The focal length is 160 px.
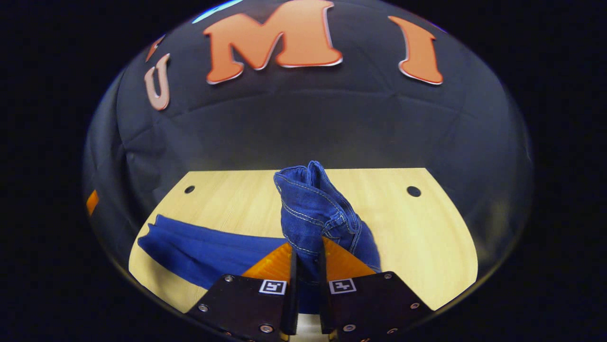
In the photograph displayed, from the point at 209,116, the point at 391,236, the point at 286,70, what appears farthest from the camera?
the point at 209,116

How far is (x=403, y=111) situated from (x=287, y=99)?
13.79 inches

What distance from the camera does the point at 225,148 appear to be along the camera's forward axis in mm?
483

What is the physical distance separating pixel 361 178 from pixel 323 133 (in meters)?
0.19

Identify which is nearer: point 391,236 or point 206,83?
point 391,236

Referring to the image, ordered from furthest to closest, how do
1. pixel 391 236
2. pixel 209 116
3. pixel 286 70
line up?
pixel 209 116 > pixel 286 70 > pixel 391 236

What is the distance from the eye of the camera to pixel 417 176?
1.268 feet

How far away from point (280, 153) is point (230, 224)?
11.38 inches

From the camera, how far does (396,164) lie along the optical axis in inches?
17.95

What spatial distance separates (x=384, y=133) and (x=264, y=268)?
18.51 inches

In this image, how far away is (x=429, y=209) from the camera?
0.882ft

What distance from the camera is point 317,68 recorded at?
0.30 meters

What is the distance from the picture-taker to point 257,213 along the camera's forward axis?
1.095 feet

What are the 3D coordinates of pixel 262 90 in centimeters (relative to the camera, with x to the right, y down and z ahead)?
(-12.2, -27.2, 36.2)

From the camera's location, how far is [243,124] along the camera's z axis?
42.5 cm

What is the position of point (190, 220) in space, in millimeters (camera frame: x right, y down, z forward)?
(-310, 140, 312)

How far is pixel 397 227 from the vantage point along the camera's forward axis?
25.5cm

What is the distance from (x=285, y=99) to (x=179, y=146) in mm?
523

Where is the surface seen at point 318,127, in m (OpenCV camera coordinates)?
(0.042, -0.155, 0.418)

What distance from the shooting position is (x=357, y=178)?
414mm

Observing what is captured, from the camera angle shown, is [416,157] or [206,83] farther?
[416,157]

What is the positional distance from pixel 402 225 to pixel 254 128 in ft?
1.61

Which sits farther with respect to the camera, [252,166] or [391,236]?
[252,166]
